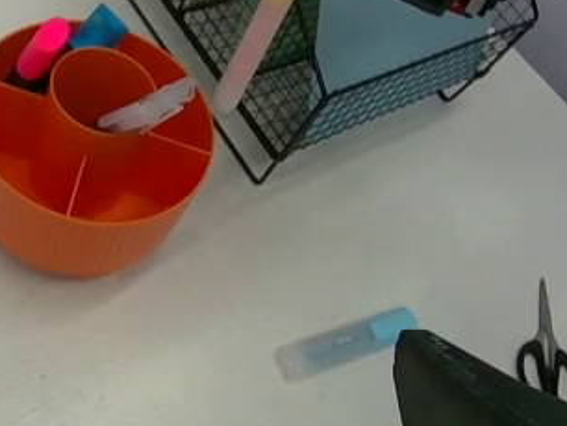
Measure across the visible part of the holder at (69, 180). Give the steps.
Physical size ≈ 13.8 cm
Edges: (78, 277), (95, 48)
Size in the image = √((95 - 78)² + (277 - 48)²) = 230 px
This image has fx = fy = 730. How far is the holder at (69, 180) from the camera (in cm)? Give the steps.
Depth = focal length × physical size / size in the image = 730 × 13.8 / 230 = 43.8 cm
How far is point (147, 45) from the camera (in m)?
0.470
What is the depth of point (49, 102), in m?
0.401
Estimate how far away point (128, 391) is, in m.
0.460
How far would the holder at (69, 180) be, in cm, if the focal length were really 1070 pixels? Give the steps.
Depth = focal length × physical size / size in the image = 1070 × 13.8 / 230 = 64.2 cm
